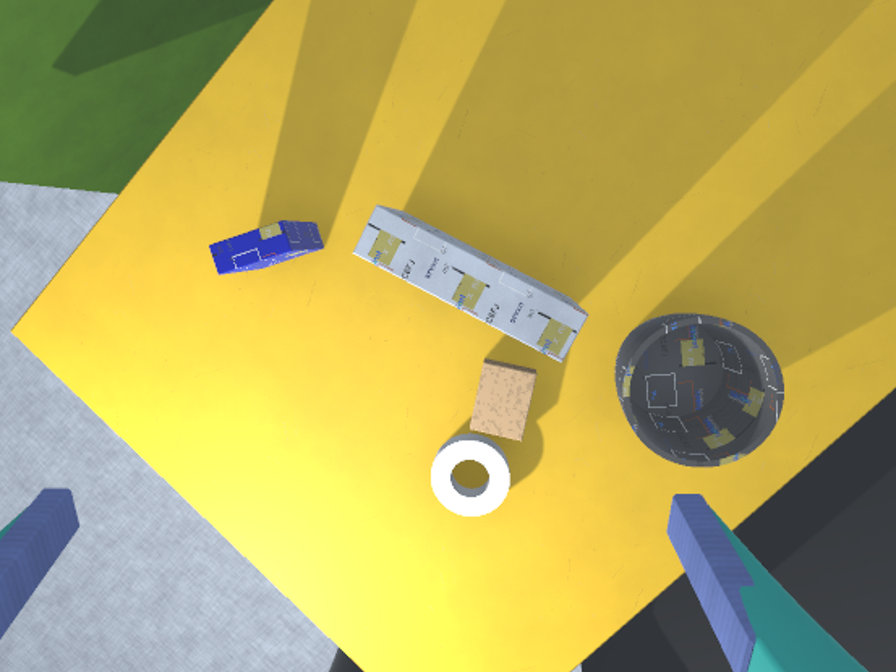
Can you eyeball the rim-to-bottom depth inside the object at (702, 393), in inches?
3.2 inches.
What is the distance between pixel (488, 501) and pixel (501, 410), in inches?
3.0 inches.
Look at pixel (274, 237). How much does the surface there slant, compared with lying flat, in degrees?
0 deg.
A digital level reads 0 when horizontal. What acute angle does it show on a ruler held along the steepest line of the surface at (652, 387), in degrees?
0 deg.
